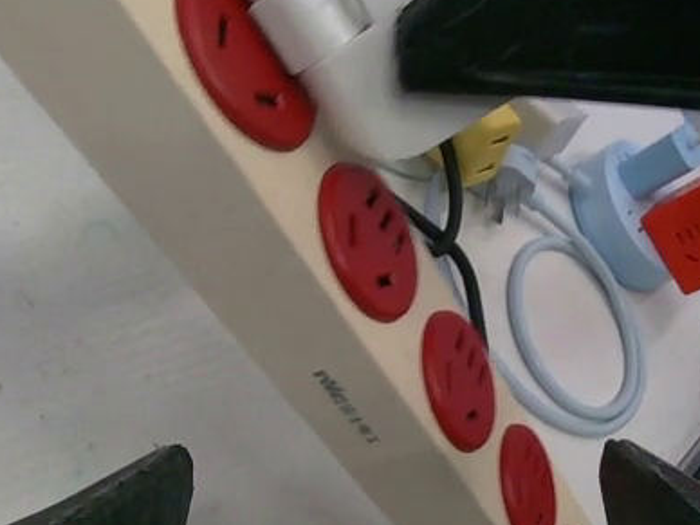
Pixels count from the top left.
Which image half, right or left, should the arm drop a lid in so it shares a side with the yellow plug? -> Right
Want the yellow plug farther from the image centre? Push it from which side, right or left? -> Left
